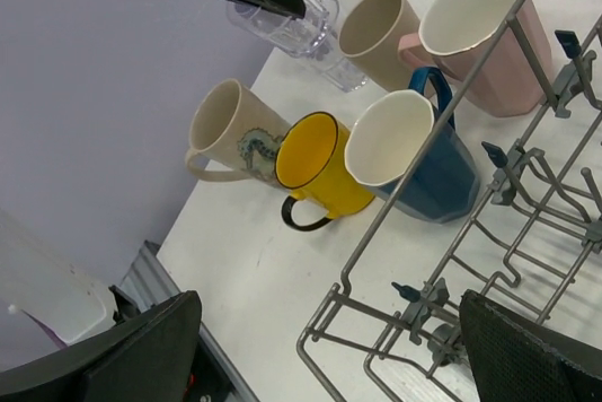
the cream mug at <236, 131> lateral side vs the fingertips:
left
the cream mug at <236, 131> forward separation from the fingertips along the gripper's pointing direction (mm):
306
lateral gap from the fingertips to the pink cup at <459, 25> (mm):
right by 109
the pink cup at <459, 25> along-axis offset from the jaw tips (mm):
293
